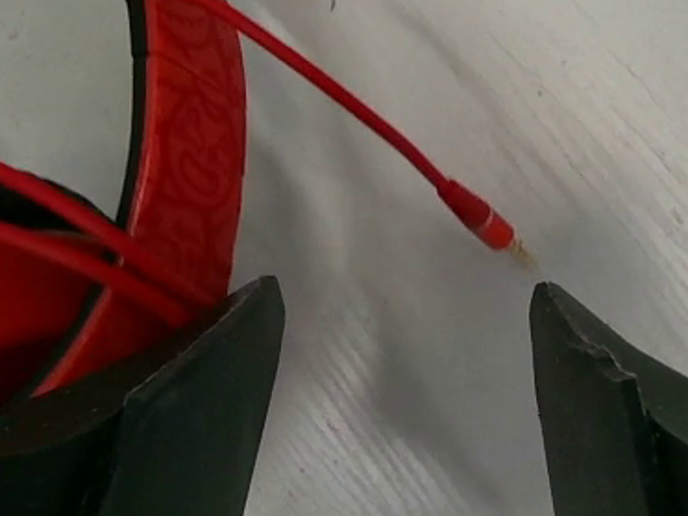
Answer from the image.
Measured along the approach axis, the fingertips are short of the headphones near <185, 117> by 15 millimetres.
The headphones near <185, 117> is positioned to the gripper's left.
